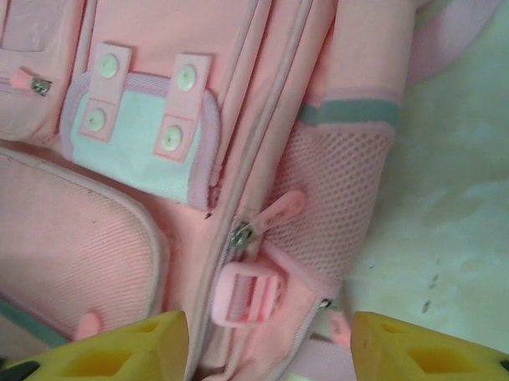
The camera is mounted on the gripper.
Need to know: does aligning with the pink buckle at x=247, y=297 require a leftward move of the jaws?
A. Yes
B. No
A
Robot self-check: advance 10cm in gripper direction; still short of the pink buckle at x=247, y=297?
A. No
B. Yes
A
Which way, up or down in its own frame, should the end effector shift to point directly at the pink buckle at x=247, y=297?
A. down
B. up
A
